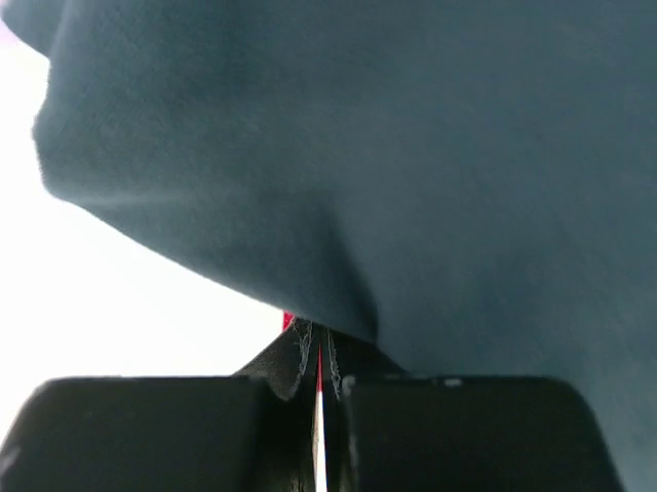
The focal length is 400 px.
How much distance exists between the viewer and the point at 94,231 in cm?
32.6

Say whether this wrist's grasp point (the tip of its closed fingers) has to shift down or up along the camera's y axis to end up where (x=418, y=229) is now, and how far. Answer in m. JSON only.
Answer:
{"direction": "up", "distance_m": 0.026}

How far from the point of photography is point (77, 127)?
98mm

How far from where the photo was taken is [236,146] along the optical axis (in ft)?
0.345

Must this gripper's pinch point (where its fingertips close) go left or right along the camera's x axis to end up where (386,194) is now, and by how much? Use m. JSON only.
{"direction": "right", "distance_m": 0.019}

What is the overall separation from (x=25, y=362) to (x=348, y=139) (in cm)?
35.3

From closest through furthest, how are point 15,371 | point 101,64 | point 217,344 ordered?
point 101,64 < point 217,344 < point 15,371

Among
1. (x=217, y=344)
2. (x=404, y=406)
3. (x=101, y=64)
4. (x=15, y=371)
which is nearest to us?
(x=404, y=406)

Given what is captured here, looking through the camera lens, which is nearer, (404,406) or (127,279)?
(404,406)

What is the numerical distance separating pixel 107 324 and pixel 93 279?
1.92 inches

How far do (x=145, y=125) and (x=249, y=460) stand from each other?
92 mm

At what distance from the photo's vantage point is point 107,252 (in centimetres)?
32.7

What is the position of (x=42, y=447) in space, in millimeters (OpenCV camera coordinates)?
(-22, 15, 30)

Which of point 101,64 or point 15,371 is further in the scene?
point 15,371

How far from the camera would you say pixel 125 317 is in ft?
1.155

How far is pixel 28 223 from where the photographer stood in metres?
0.310

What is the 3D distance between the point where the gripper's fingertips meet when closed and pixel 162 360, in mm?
254

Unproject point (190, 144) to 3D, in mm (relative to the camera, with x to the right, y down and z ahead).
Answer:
(-35, -27, 103)

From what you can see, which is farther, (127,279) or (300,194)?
(127,279)

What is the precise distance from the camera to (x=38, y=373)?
333mm

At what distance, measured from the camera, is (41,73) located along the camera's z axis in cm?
28.4

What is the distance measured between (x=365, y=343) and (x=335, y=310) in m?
0.018

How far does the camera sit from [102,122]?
0.324ft

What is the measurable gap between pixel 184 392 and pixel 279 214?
0.263ft

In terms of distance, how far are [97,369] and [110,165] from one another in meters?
0.347

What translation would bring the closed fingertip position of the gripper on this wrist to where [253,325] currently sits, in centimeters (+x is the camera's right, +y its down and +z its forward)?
(-4.6, 3.1, 11.4)

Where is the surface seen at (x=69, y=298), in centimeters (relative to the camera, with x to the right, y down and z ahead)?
(-22.4, 4.5, 34.5)
